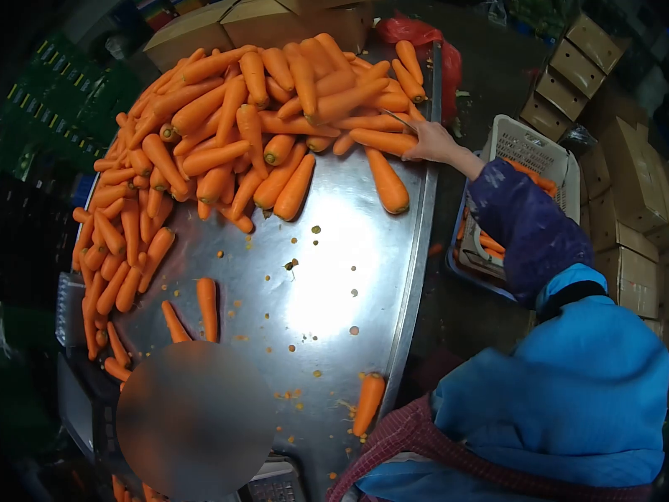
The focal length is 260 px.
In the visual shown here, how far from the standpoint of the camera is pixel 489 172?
0.942 ft

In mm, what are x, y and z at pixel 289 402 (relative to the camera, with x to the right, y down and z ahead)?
(-88, 285, 424)

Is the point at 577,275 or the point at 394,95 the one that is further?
the point at 394,95

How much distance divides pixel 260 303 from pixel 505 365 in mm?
426

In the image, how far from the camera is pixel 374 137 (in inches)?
17.60

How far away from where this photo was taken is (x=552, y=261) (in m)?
0.194

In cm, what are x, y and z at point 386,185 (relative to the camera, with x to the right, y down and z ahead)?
(9.3, -11.9, 45.0)

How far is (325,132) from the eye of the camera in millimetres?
459

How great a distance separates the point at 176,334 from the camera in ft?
1.507

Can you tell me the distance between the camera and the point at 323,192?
504mm

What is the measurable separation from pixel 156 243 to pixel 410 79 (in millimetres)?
709

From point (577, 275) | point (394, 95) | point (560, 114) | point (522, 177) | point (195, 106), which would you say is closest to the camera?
point (577, 275)

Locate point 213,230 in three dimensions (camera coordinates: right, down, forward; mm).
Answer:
(-269, -46, 531)

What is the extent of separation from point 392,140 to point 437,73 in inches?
11.37

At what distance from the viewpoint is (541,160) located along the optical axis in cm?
76.6

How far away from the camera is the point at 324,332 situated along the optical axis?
45.1 cm

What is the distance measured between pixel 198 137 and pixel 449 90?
862 mm

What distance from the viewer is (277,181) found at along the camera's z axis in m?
0.476

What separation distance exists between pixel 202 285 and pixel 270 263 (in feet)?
0.486

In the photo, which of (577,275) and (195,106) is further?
(195,106)

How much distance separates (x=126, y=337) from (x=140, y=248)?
26.6 centimetres

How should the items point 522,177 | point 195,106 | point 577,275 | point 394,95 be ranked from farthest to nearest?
1. point 394,95
2. point 195,106
3. point 522,177
4. point 577,275

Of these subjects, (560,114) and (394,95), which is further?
(560,114)
